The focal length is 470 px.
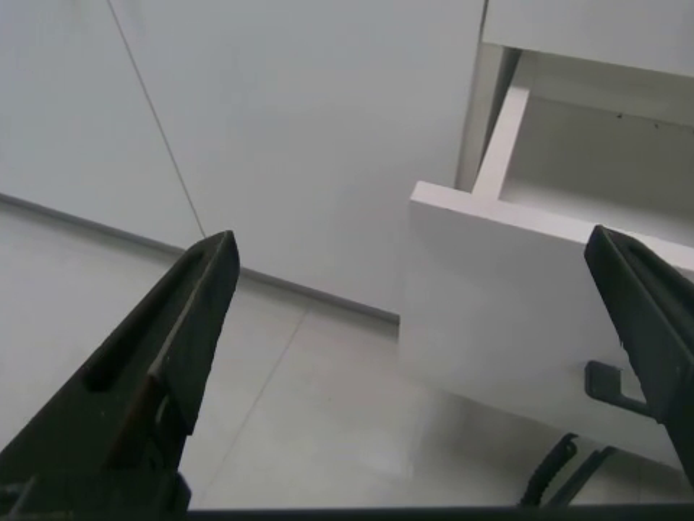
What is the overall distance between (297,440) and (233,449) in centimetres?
7.8

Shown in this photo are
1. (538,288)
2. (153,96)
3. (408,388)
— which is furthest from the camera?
(408,388)

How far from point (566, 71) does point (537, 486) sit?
469 millimetres

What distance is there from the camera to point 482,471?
54.1 cm

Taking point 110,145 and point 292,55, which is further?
point 110,145

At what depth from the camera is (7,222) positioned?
2.843 feet

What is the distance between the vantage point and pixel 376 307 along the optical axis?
614 mm

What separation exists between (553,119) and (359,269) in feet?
0.95

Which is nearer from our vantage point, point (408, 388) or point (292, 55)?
point (292, 55)

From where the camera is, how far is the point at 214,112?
0.47 m

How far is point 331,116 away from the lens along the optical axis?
42.1cm

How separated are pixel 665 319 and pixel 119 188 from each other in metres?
0.67

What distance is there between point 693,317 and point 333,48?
0.34 m

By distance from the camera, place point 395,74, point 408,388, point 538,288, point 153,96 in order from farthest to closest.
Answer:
point 408,388 → point 153,96 → point 395,74 → point 538,288

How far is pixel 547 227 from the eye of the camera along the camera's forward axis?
0.21 meters

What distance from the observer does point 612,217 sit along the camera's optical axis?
1.430ft

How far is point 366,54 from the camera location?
364 millimetres

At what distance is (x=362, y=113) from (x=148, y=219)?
0.40 metres

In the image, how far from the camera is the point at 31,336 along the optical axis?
715 mm

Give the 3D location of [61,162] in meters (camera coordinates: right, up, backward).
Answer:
(-0.380, 0.130, -0.647)

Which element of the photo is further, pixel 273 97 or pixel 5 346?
pixel 5 346

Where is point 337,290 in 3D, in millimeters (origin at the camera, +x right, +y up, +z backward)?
(-12, -39, -621)

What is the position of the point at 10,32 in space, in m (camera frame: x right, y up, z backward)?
(-0.345, 0.234, -0.504)
